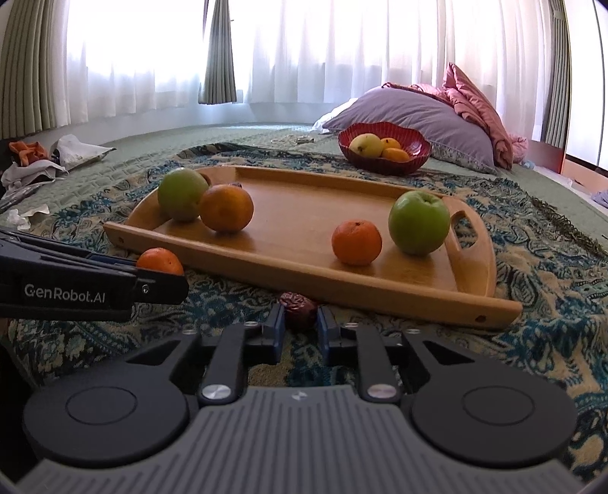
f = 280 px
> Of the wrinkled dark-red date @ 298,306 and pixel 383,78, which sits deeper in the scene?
Pixel 383,78, I'd say.
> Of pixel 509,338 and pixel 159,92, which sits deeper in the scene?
Pixel 159,92, I'd say.
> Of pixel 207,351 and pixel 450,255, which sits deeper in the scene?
Pixel 450,255, I'd say.
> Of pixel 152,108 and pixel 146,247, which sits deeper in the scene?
Pixel 152,108, I'd say.
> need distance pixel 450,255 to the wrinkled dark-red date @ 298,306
That's roughly 0.177 meters.
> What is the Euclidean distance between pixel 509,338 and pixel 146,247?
Best guess: 0.301 meters.
